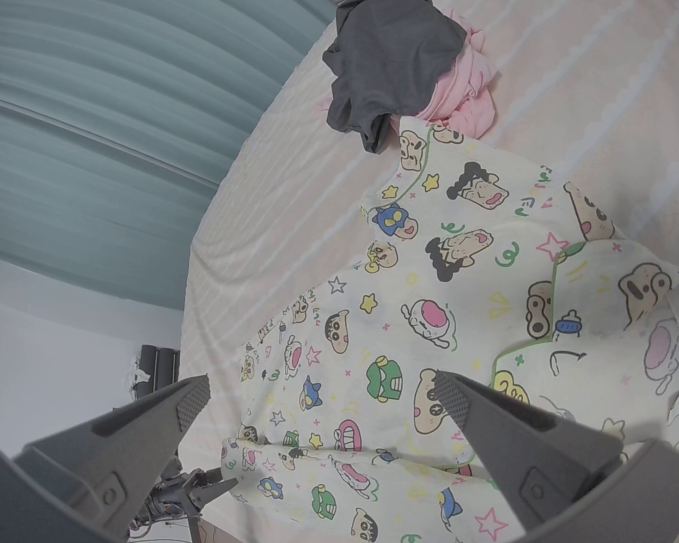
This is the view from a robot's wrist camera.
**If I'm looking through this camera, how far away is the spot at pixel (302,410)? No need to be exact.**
The spot at pixel (302,410) sits about 0.30 m away.

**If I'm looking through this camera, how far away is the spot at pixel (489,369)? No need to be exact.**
The spot at pixel (489,369) sits about 0.16 m away.

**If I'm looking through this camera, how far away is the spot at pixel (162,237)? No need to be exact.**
The spot at pixel (162,237) sits about 1.56 m away.

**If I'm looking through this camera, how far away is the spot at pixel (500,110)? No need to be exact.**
The spot at pixel (500,110) sits about 0.20 m away.

